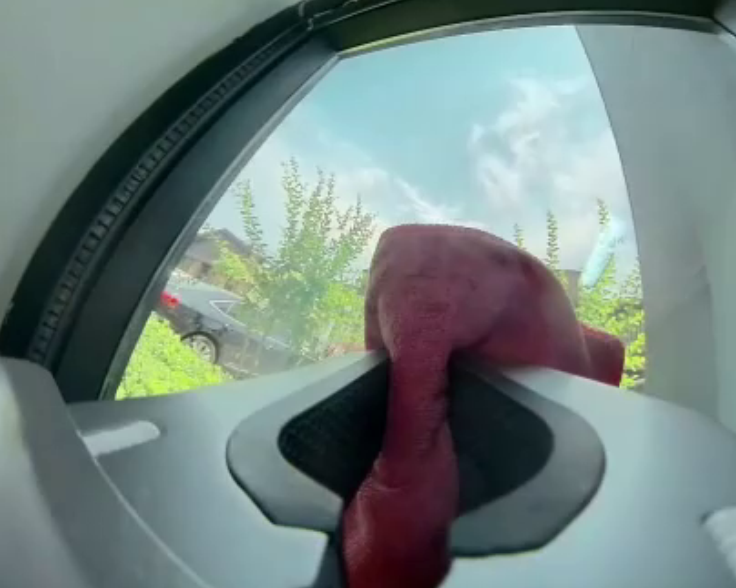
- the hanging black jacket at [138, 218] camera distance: Not in view
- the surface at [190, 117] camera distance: 270 mm
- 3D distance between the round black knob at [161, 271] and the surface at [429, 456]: Can't see any round black knob
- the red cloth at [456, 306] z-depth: 99 mm
